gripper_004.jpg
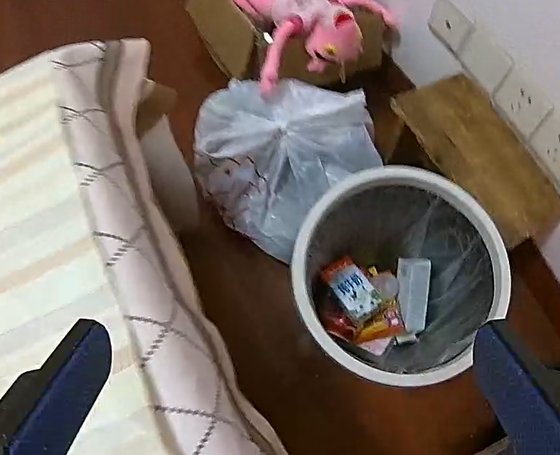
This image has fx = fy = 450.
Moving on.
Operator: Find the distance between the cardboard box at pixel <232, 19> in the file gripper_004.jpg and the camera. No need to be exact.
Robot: 75 centimetres
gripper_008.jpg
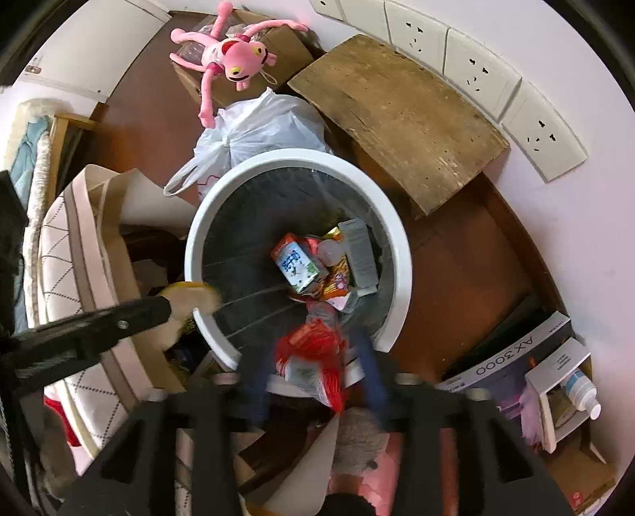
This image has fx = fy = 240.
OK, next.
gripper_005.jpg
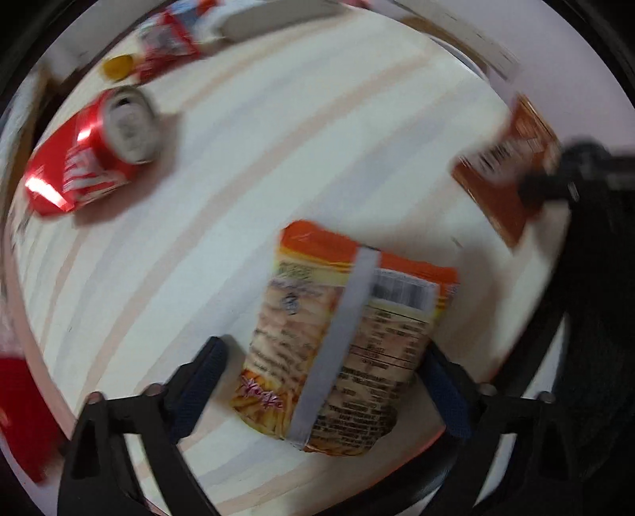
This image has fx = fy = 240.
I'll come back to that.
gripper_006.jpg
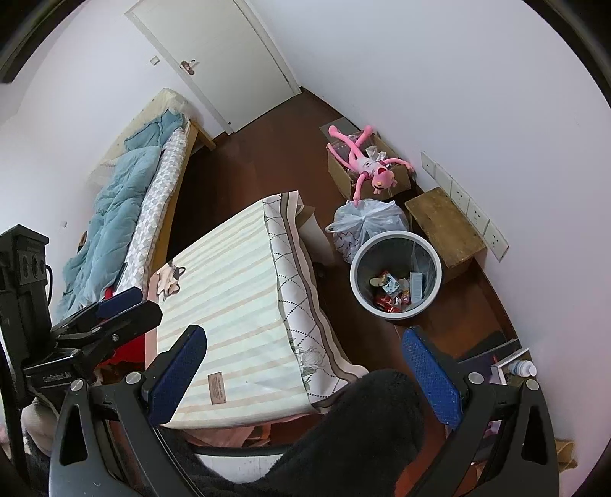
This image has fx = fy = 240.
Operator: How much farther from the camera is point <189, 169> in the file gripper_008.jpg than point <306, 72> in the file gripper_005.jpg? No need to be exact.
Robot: 29 centimetres
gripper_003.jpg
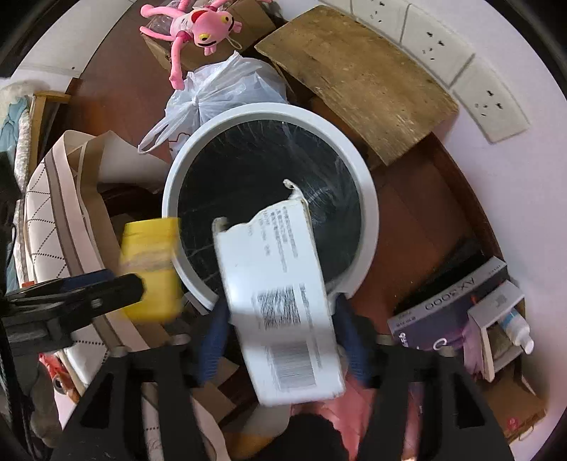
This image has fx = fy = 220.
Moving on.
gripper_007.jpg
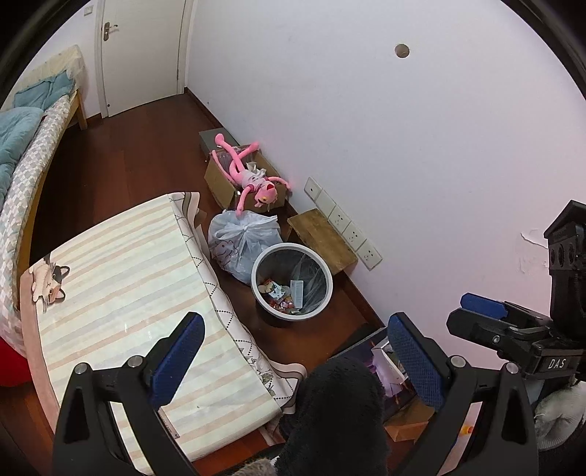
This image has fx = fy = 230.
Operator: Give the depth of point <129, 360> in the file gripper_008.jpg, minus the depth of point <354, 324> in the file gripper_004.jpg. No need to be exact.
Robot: -39 centimetres
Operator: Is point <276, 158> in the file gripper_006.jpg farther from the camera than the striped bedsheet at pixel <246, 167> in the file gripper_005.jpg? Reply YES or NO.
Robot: YES
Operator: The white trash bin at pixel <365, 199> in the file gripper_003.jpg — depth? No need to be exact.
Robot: 18 centimetres
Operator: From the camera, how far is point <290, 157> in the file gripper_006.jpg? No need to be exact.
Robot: 153 centimetres
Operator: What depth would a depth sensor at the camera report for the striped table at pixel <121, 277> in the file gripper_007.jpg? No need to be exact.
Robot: 37 centimetres
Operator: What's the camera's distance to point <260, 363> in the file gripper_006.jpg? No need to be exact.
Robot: 45 centimetres
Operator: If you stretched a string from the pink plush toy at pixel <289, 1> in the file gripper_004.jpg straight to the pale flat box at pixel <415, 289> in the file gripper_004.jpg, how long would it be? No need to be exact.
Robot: 52 centimetres
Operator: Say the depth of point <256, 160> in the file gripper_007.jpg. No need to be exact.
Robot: 111 centimetres
